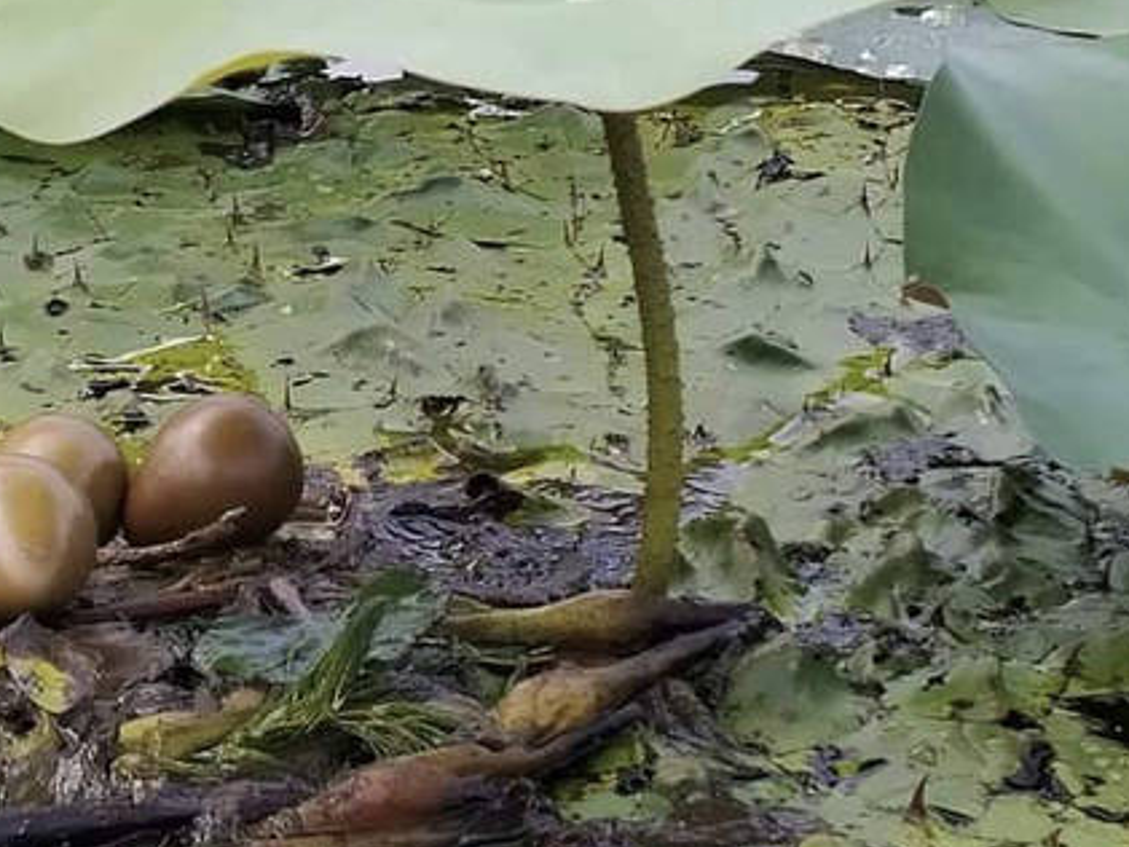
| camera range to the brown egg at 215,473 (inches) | 28.4 |
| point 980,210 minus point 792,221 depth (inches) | -6.3 |
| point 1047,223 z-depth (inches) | 28.6 |
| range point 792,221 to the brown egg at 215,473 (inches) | 8.5 |
